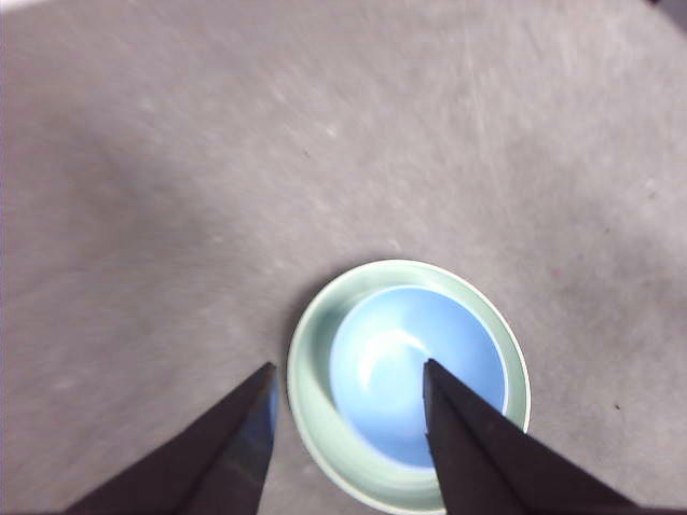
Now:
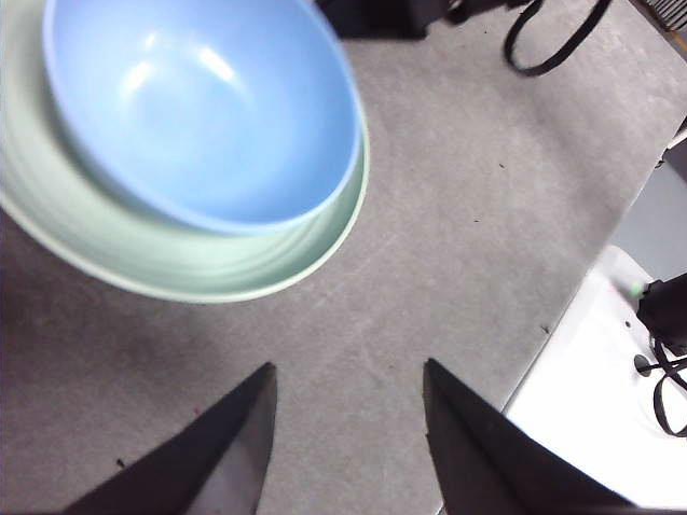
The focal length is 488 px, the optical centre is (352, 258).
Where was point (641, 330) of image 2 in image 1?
out of view
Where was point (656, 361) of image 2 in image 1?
out of view
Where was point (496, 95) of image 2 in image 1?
[615, 314]
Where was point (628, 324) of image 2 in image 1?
out of view
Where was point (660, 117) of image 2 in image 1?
out of view
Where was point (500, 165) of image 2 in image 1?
[616, 407]
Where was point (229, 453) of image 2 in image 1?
on the gripper
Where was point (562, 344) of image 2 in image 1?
out of view
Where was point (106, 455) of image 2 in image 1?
out of view
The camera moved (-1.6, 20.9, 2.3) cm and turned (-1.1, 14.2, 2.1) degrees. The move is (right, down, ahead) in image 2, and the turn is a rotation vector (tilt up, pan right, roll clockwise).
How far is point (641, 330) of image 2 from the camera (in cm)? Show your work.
In image 1: out of view, so can't triangulate
Depth ≈ 45.1 cm
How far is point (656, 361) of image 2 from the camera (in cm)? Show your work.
In image 1: out of view, so can't triangulate
Depth ≈ 44.0 cm
